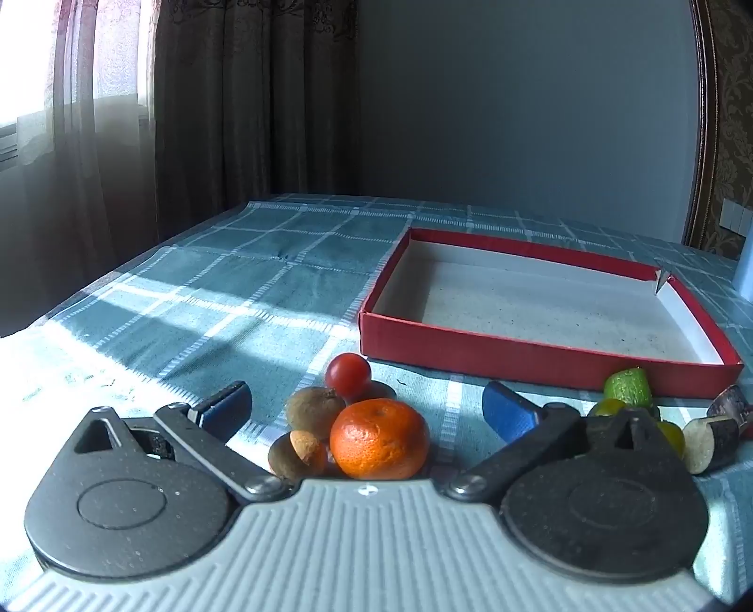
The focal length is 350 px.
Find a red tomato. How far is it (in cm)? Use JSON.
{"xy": [348, 373], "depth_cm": 19.1}
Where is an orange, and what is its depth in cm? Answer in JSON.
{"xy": [377, 438], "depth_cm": 13.5}
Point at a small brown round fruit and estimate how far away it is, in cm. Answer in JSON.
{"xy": [296, 455], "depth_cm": 13.6}
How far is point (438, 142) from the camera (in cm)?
114.0
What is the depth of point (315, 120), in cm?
108.8
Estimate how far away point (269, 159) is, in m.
0.922
